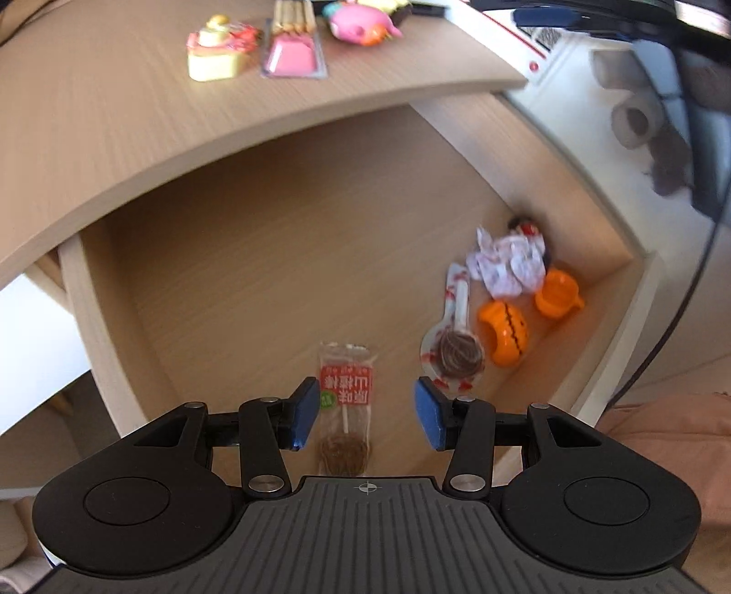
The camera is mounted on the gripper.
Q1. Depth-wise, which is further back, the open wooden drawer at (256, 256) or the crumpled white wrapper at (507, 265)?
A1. The crumpled white wrapper.

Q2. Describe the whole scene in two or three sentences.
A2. A black gripper reaches over an open, light wooden drawer holding a few small items, including wrapped brown sweets, a crumpled pale wrapper and small orange objects. Above the drawer is a curved wooden surface with some colourful toy-like items on it. Part of another robotic device is visible at the top right.

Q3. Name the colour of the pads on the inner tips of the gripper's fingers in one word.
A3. Blue

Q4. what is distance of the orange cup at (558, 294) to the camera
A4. 0.316 metres.

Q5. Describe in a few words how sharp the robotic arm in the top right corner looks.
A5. Blurry and out of focus

